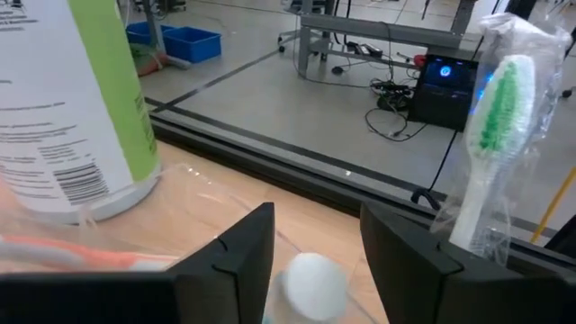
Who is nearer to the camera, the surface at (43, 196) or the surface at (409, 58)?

the surface at (43, 196)

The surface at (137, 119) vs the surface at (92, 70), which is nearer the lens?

the surface at (92, 70)

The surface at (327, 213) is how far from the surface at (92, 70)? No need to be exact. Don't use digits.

nineteen centimetres

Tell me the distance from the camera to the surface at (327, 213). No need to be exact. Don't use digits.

twenty-four centimetres

